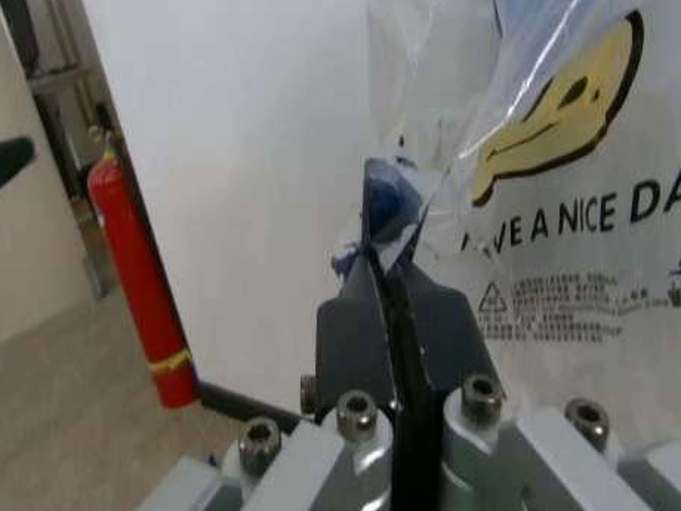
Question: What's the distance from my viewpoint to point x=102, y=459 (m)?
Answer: Somewhere near 0.977 m.

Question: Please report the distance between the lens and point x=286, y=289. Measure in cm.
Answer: Estimated at 74.4 cm.

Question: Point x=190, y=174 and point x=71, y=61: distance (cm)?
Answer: 297.5 cm or so.

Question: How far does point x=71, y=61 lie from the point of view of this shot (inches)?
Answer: About 125.4 in.

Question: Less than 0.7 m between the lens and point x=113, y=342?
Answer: no

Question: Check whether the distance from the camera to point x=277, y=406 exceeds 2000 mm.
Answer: no

